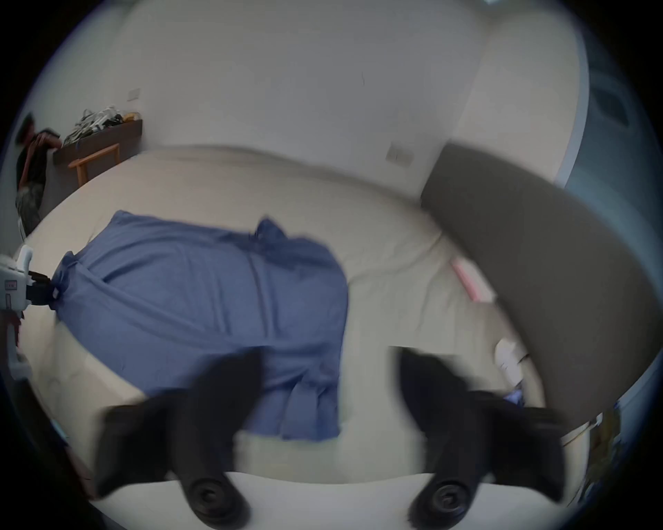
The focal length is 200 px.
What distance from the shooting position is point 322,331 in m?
0.323

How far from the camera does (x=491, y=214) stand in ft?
2.053

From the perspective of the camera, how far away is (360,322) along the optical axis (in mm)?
359

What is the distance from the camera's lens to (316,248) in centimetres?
45.5

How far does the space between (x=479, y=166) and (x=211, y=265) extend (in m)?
1.134

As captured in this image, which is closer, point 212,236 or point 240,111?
point 212,236

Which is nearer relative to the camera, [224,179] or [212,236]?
[212,236]

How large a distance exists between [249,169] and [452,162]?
43.93 inches

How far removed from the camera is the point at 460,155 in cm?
84.1

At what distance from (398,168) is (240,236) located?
1.151m

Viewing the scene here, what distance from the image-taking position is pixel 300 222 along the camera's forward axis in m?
0.564

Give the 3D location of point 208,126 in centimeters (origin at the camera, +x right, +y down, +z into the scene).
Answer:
(-82.9, -93.7, 92.2)

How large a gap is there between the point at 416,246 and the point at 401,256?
0.456ft

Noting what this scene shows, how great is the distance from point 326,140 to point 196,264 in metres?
1.083

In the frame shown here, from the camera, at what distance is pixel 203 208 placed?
48.6cm

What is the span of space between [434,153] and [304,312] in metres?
1.329

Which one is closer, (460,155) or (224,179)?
(224,179)

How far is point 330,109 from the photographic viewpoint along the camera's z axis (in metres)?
0.930

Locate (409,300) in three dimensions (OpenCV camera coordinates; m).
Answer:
(0.184, 0.084, 0.440)

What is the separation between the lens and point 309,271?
419mm

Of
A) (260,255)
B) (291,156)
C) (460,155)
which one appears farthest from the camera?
(291,156)

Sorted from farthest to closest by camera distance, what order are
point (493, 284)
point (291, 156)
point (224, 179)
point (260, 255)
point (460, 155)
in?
1. point (291, 156)
2. point (460, 155)
3. point (224, 179)
4. point (493, 284)
5. point (260, 255)

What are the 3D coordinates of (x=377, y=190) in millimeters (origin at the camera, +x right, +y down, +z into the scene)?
(277, -451, 1101)
